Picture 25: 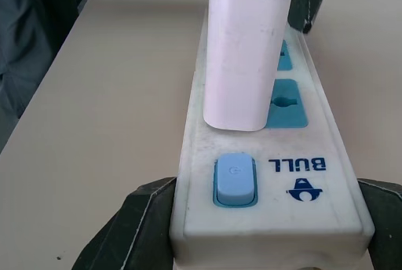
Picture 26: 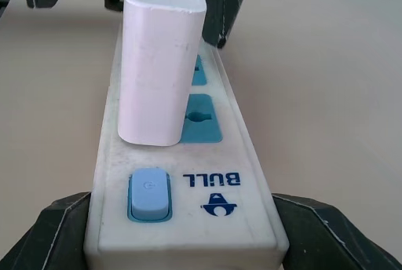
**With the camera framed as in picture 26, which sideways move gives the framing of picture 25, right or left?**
left

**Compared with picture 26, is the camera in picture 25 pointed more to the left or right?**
left

